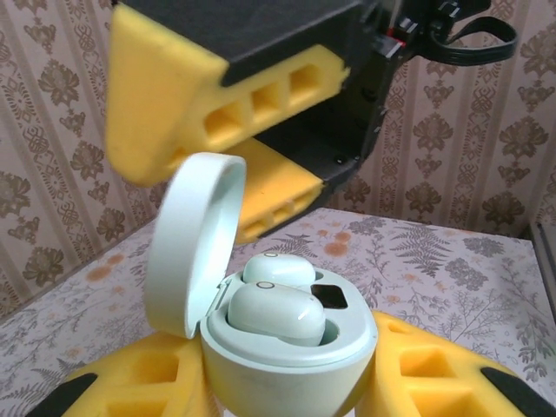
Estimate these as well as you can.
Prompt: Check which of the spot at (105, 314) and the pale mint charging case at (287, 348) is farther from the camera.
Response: The spot at (105, 314) is the more distant one.

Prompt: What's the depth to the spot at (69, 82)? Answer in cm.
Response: The depth is 56.5 cm.

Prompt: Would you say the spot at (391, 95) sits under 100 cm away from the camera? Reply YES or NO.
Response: YES

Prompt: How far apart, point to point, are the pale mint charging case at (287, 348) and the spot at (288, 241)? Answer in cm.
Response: Straight line: 56.3 cm.

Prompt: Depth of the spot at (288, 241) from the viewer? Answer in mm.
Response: It's 623 mm away.

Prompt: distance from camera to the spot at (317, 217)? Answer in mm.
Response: Estimated at 689 mm.

